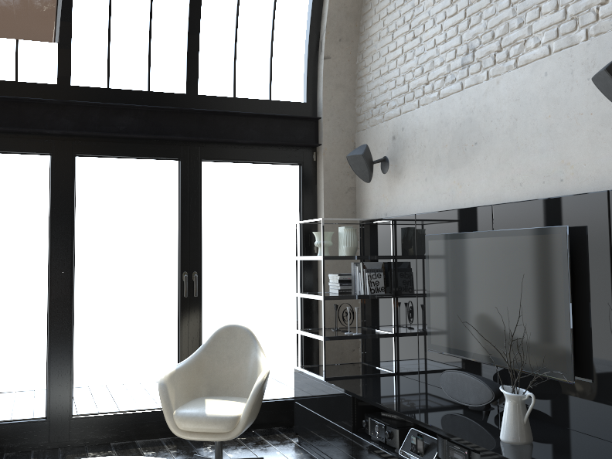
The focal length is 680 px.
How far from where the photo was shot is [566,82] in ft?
11.9

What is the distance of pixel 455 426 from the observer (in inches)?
140

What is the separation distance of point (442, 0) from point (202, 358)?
3.04 meters

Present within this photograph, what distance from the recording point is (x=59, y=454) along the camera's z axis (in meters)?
5.05

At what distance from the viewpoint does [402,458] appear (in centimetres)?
388

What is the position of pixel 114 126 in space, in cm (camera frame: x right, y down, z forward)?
(-151, -82, 534)

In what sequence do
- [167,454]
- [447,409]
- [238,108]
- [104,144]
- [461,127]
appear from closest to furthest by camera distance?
[447,409] → [461,127] → [167,454] → [104,144] → [238,108]

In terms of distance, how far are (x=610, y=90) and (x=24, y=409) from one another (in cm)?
581

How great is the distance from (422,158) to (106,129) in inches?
96.7

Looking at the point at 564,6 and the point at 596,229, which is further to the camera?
the point at 564,6

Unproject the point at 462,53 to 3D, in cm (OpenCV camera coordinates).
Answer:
(103, -116, 451)

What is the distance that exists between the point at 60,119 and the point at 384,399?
3.18 metres

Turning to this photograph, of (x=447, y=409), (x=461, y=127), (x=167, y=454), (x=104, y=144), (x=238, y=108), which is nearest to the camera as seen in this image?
(x=447, y=409)

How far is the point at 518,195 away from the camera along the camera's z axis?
3996 mm

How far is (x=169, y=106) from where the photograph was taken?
5.54 meters

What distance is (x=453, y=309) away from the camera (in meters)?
4.33

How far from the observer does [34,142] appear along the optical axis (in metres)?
5.16

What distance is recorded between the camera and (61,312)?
5.18 m

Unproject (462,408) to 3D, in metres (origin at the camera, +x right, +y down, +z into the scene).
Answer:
(0.89, 1.02, 3.97)

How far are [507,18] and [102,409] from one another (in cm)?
493

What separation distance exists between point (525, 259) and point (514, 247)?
111 mm

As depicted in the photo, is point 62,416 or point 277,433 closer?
point 62,416

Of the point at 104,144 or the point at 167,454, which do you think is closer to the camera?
the point at 167,454
